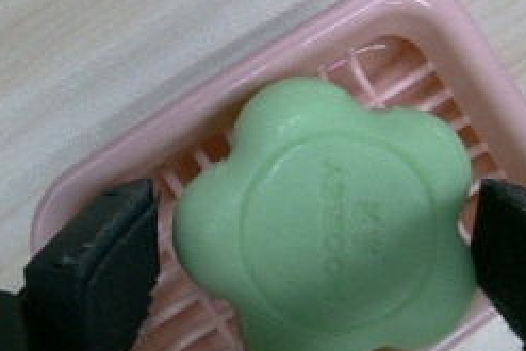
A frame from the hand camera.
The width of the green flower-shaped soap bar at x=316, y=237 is 53 mm.
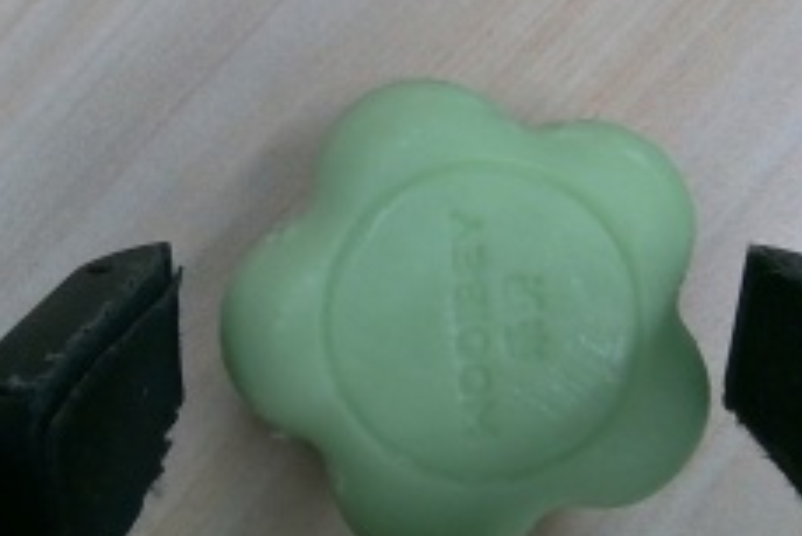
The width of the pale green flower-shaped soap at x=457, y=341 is 57 mm.
